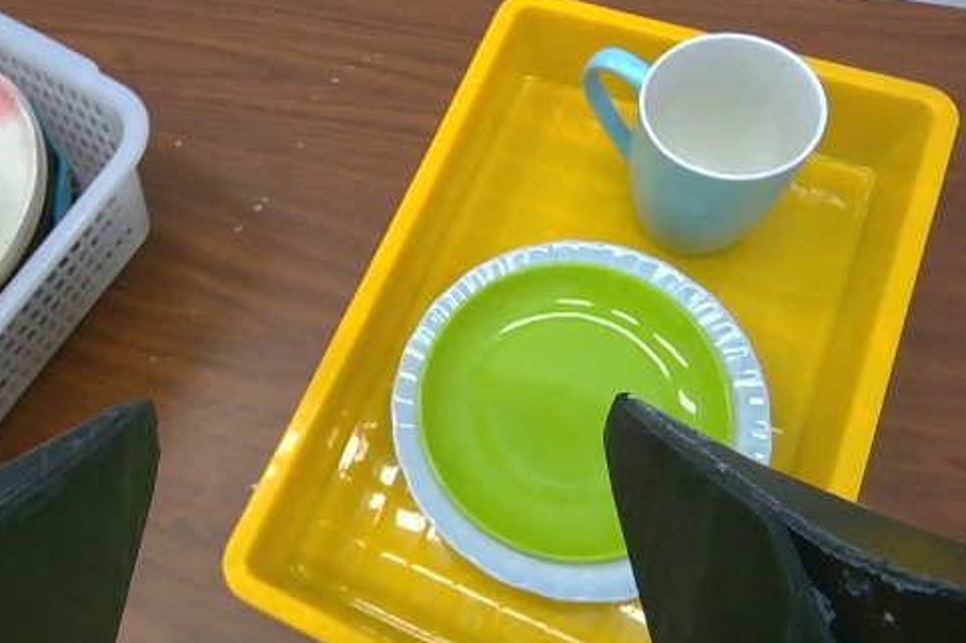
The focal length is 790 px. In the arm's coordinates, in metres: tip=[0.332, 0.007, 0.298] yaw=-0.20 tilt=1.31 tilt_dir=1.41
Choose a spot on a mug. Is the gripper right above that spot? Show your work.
Mug: pixel (734, 109)
Going straight down, the gripper lands at: (468, 582)
Error right in the image ≈ 0.148 m
Error up in the image ≈ 0.217 m
Image right, in the arm's axes = (cos(yaw), sin(yaw)) = (cos(-0.20), sin(-0.20)) = (0.980, -0.199)
Image up, in the arm's axes = (-sin(yaw), cos(yaw)) = (0.199, 0.980)
Move = error right · image right + error up · image up = 0.148 · (0.980, -0.199) + 0.217 · (0.199, 0.980) = (0.188, 0.183) m
New position = tip + move = (0.332, 0.007) + (0.188, 0.183) = (0.520, 0.190) m
Distance to move = √(0.188² + 0.183²) = 0.262 m
Lined up (within 0.02 m)? 0.262 ≥ 0.02, so no
